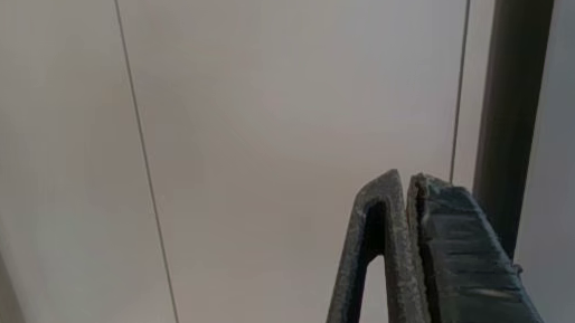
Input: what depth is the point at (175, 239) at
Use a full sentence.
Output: The distance between the lens and the point at (175, 239) is 0.786 m.
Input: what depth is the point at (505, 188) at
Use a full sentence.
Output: The distance between the lens and the point at (505, 188) is 0.586 m.
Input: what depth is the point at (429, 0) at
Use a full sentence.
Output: The distance between the lens and the point at (429, 0) is 0.531 m.
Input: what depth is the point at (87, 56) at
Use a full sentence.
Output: The distance between the lens and the point at (87, 56) is 0.710 m.
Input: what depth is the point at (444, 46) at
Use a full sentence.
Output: The distance between the lens and the point at (444, 46) is 0.542 m.
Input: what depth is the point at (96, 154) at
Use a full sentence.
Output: The distance between the lens and the point at (96, 154) is 0.773 m.
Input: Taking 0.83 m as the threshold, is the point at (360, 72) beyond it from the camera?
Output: nope
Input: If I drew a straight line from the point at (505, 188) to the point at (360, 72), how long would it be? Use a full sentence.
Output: The 3D distance between the point at (505, 188) and the point at (360, 72) comes to 0.153 m.
